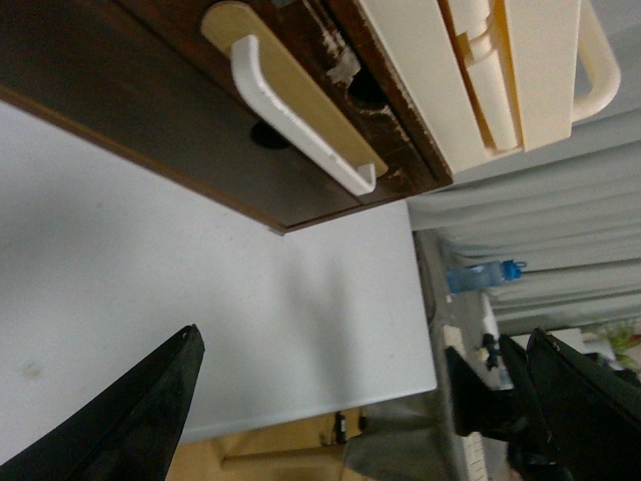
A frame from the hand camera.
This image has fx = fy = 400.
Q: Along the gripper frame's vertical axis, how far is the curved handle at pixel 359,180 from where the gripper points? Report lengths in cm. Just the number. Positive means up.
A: -4.1
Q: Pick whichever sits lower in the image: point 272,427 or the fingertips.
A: point 272,427
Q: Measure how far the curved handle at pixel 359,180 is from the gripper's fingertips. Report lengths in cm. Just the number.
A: 22.0
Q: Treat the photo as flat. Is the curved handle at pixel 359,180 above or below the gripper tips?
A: above
